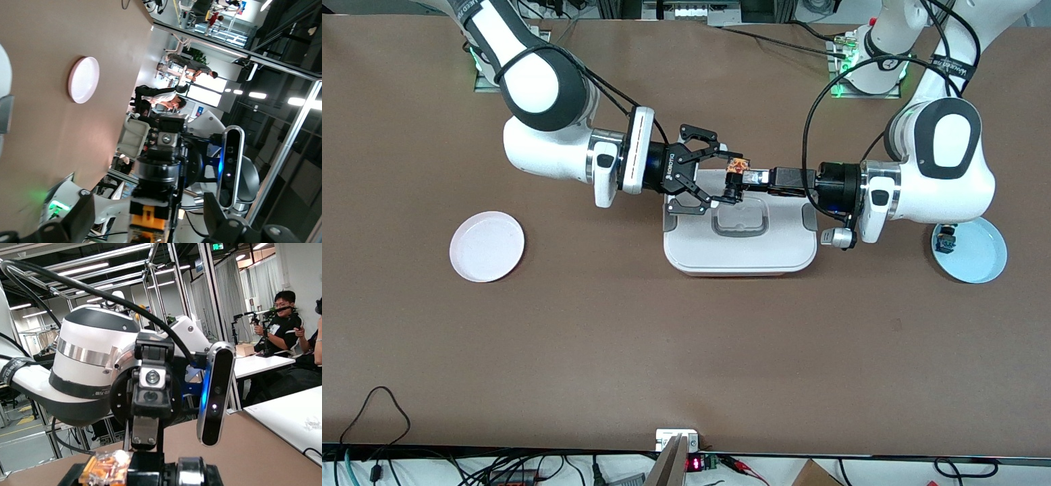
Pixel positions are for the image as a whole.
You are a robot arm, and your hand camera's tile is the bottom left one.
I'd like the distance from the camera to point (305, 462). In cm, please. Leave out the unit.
78.7
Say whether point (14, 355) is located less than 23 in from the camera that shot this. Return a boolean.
True
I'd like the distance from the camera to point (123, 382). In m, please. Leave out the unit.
0.248
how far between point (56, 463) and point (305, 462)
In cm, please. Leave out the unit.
104.0
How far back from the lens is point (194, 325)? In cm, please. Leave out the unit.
31.9
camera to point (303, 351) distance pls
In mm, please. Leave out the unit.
2569
